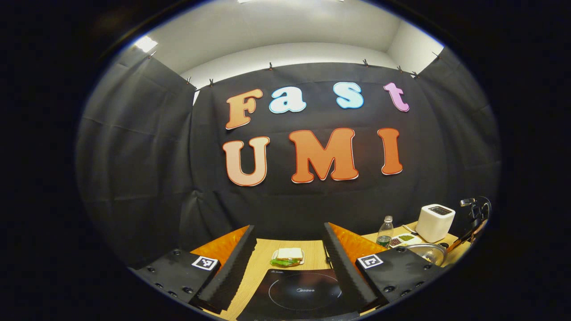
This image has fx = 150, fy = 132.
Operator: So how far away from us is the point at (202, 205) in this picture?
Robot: 0.836 m.
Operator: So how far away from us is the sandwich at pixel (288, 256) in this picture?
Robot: 0.467 m.
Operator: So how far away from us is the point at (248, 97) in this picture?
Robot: 0.899 m.
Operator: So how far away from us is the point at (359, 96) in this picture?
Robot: 0.724 m.
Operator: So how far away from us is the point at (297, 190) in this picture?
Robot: 0.766 m.
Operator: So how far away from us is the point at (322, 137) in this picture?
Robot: 0.756 m.
